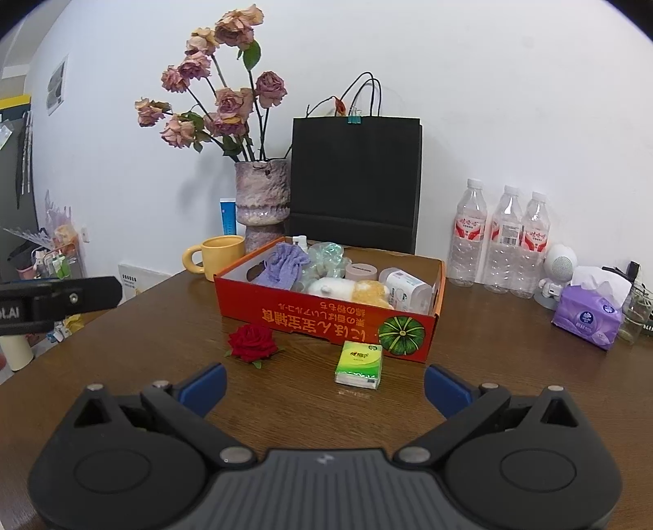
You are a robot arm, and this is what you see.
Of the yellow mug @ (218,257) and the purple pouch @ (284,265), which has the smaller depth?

purple pouch

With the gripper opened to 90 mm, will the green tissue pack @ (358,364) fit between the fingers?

Yes

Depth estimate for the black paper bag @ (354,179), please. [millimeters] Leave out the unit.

531

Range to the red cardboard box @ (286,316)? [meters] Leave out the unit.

0.419

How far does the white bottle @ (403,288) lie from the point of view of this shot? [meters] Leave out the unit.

0.443

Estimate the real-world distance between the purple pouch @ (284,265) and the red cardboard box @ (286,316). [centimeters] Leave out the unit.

10.5

